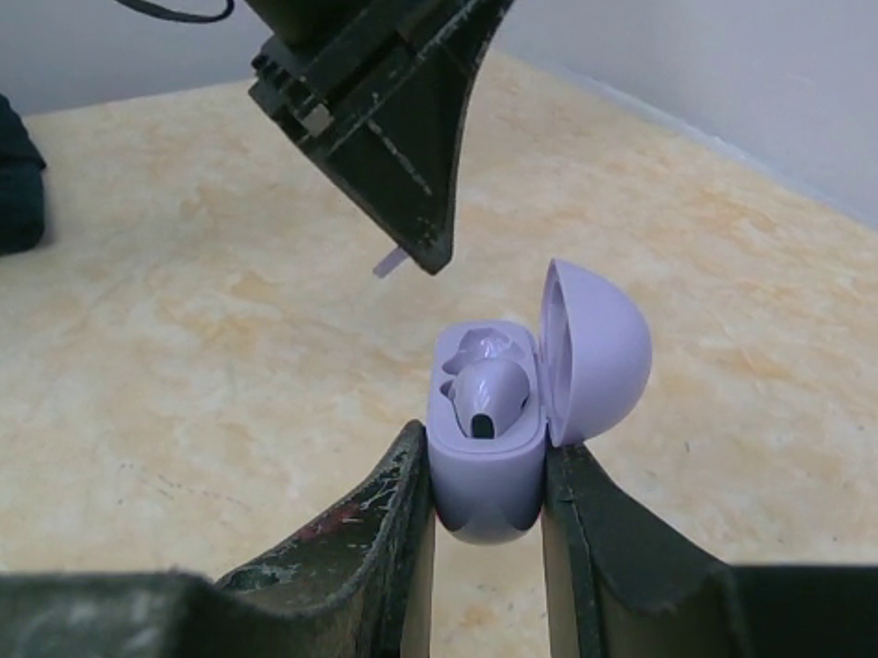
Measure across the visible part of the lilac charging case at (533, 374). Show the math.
True size ≈ 4.8 cm
Endpoints: (433, 492), (612, 283)
Size in pixels = sqrt((612 - 433)^2 + (492 - 283)^2) = 275 px
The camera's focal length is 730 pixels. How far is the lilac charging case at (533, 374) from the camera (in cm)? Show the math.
Distance from the camera = focal length * true size / size in pixels = 730 * 4.8 / 275 = 12.7 cm
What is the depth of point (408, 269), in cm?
48.9
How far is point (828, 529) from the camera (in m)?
0.35
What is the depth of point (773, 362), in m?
0.46
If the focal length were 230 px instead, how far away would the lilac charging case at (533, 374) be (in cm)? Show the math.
Distance from the camera = focal length * true size / size in pixels = 230 * 4.8 / 275 = 4.0 cm
